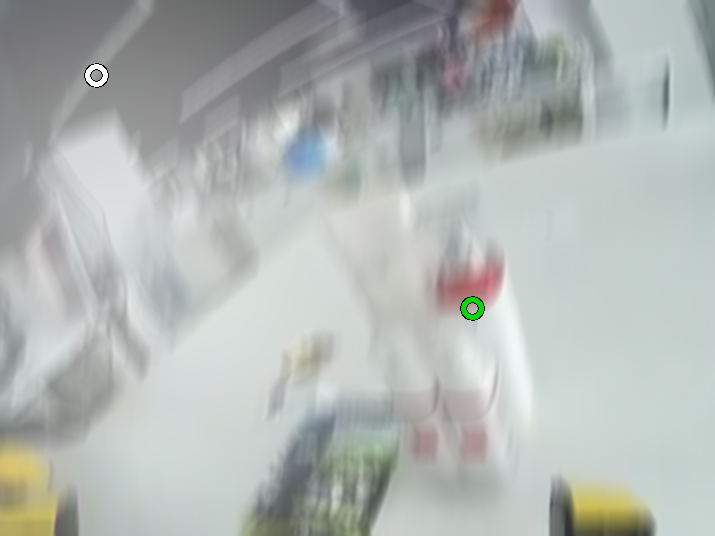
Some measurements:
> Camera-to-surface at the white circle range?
3.22 m
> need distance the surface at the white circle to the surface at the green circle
4.49 m
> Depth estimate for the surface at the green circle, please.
0.22 m
